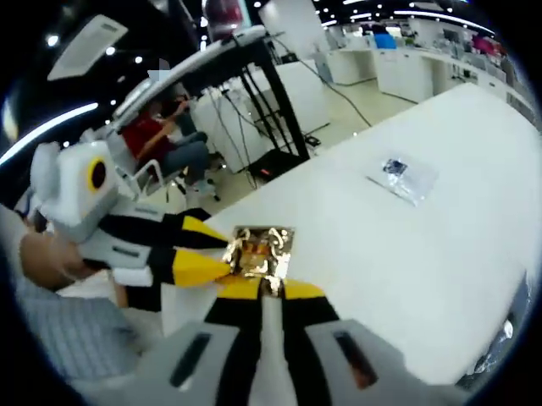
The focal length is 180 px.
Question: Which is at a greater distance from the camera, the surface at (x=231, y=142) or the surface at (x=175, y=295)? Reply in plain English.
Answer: As for the surface at (x=231, y=142) and the surface at (x=175, y=295), the farther away is the surface at (x=231, y=142).

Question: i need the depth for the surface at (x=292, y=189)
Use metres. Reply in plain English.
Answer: The distance between the lens and the surface at (x=292, y=189) is 0.192 m.

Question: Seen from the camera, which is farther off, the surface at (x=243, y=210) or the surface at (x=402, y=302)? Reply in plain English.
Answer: As for the surface at (x=243, y=210) and the surface at (x=402, y=302), the farther away is the surface at (x=243, y=210).

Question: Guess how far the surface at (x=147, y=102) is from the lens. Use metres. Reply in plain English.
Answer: The surface at (x=147, y=102) lies at roughly 0.172 m from the camera.

